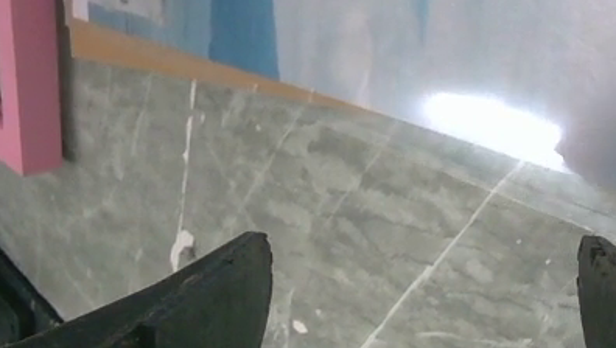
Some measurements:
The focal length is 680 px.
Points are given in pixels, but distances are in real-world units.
[INFO] measured distance the point at 246,97 to the point at 268,157: 25 mm.
[INFO] the point at 268,157 depth estimate: 273 mm.
[INFO] the point at 109,83 to the point at 439,177 dist: 201 mm.
[INFO] the point at 53,227 depth: 440 mm.
[INFO] far object the point at 89,339 vs the point at 246,97: The point at 246,97.
[INFO] the point at 53,227 distance from the point at 226,267: 343 mm.
[INFO] the point at 439,177 range from camera: 210 mm.
